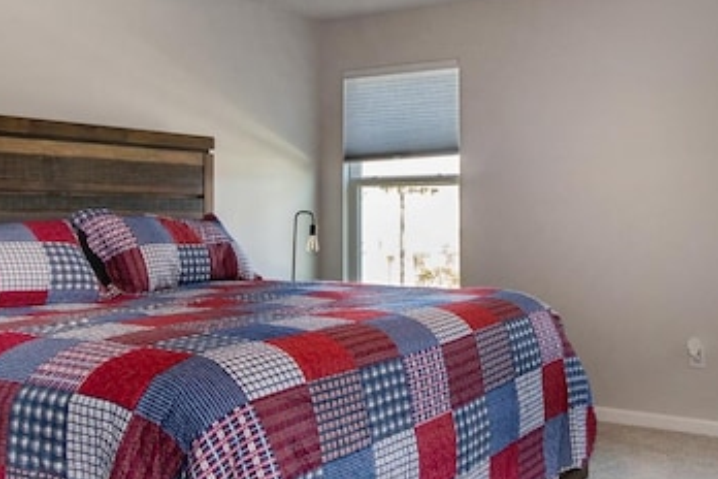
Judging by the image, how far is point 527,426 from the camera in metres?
2.72

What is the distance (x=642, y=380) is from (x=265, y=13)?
117 inches

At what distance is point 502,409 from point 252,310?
874mm

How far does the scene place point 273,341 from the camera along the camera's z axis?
207 cm

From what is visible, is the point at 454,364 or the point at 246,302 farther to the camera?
the point at 246,302

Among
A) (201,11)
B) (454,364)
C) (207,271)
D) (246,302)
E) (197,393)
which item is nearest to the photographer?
(197,393)

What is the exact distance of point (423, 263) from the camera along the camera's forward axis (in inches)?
192

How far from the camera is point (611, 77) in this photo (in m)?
4.06

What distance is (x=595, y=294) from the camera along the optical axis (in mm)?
4170

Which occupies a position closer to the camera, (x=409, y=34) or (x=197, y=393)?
(x=197, y=393)

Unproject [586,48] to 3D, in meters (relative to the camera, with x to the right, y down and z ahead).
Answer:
(1.22, -1.02, 4.13)

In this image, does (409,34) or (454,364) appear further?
(409,34)

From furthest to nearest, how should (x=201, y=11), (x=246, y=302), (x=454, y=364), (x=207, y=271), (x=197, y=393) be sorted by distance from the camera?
(x=201, y=11) > (x=207, y=271) > (x=246, y=302) > (x=454, y=364) > (x=197, y=393)

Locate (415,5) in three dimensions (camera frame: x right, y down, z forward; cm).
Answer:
(34, -140, 467)

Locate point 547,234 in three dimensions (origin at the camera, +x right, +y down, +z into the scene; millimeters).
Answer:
(1039, -28, 4333)

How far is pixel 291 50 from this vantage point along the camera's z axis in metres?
4.97

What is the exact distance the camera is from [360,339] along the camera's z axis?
7.24 feet

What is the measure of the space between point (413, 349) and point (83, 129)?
215 centimetres

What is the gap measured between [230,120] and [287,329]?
8.40 ft

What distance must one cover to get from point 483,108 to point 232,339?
2.83m

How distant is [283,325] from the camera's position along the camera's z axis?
232 cm

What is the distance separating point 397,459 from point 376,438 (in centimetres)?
11

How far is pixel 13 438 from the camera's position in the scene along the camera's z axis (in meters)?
2.03
